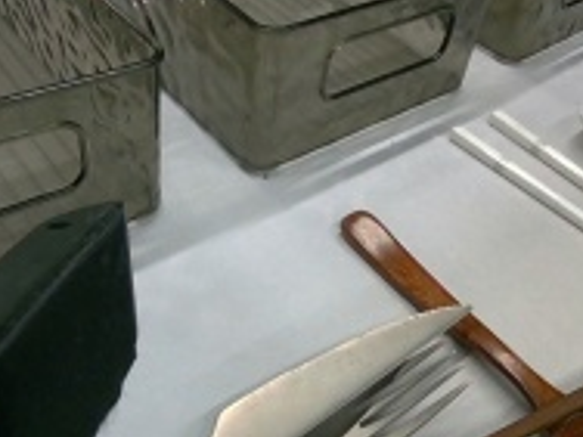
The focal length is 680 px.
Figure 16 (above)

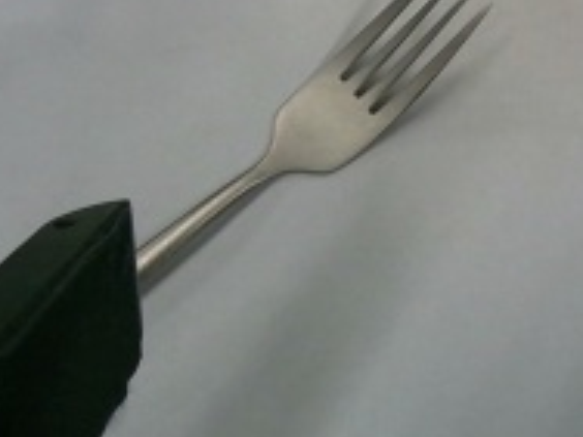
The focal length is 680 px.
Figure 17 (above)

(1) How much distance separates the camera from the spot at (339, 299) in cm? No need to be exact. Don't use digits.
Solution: seventeen centimetres
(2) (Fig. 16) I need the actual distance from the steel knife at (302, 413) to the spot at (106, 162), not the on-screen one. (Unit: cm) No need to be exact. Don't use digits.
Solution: eleven centimetres
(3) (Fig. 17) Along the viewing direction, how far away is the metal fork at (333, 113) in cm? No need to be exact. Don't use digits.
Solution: eighteen centimetres
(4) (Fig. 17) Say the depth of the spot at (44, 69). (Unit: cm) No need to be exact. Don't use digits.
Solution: eighteen centimetres
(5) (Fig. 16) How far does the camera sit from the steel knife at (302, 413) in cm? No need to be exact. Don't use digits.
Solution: twenty-one centimetres
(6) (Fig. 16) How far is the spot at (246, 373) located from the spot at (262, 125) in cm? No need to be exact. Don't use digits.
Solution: eleven centimetres
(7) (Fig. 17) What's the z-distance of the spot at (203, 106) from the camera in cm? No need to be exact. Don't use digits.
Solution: eighteen centimetres
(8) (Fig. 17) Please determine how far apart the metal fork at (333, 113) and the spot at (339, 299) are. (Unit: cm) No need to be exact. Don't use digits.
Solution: five centimetres
